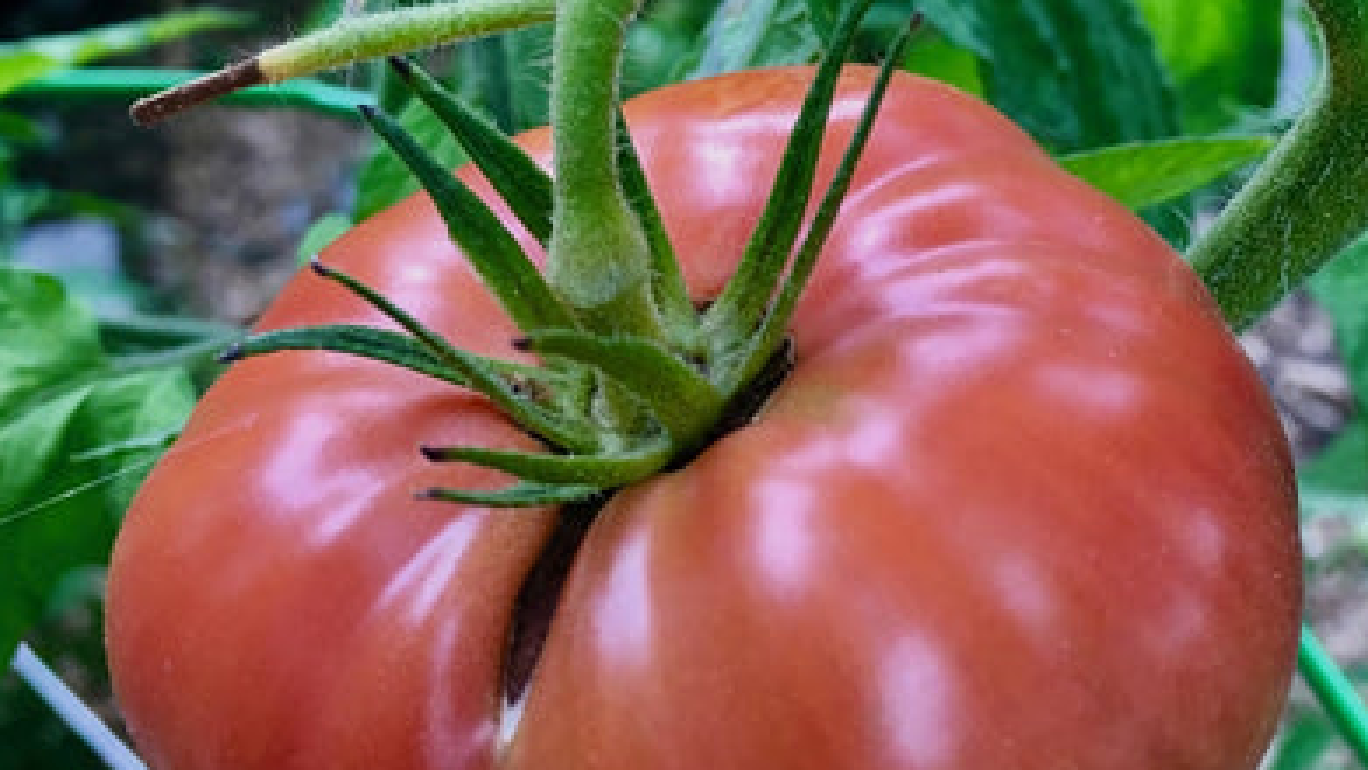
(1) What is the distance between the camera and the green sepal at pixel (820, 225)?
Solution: 27cm
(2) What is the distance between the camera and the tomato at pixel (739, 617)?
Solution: 26cm
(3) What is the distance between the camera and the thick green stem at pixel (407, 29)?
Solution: 26cm
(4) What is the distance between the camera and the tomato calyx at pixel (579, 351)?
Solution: 26cm
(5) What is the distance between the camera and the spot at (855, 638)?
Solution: 26cm
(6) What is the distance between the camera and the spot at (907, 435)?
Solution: 27cm
